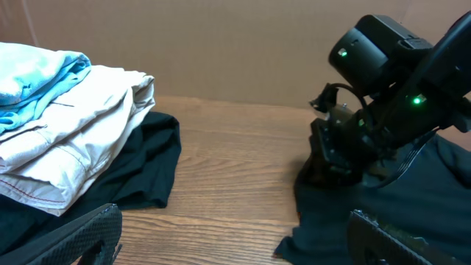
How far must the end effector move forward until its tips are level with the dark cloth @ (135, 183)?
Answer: 174 mm
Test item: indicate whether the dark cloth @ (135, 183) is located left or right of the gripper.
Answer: left
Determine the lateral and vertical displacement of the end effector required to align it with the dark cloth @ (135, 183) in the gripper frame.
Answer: left 130 mm / down 120 mm
